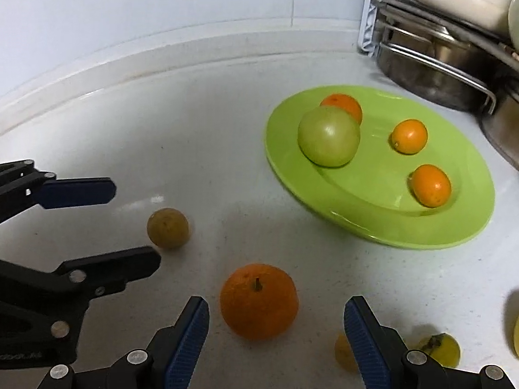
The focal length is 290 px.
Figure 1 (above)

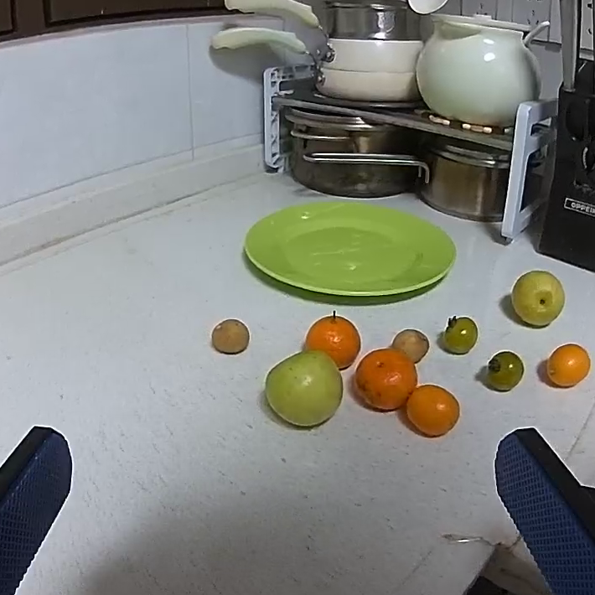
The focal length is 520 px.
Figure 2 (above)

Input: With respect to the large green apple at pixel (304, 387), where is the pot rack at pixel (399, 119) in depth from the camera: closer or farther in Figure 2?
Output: farther
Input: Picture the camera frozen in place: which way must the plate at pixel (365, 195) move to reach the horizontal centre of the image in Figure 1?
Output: left
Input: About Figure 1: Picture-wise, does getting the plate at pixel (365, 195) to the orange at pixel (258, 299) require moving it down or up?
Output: down
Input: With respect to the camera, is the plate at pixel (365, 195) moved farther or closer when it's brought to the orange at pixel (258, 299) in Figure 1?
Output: closer
